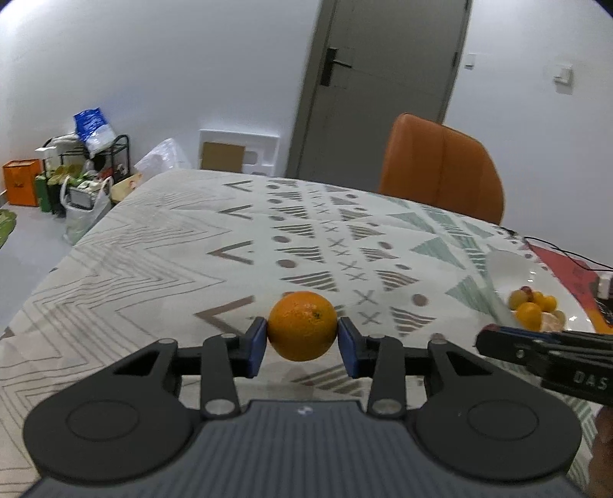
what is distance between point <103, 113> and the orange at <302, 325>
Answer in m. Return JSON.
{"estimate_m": 1.91}

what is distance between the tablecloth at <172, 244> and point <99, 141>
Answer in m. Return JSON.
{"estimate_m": 1.53}

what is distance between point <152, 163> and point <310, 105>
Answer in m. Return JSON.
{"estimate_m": 0.91}

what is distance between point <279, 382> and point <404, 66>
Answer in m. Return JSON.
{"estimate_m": 1.74}

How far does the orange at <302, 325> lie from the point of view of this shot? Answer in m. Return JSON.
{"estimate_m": 0.13}

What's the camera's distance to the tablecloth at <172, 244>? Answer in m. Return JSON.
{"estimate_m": 0.26}

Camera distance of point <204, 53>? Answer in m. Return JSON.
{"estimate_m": 1.19}

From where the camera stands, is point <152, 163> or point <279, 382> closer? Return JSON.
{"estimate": "point <279, 382>"}

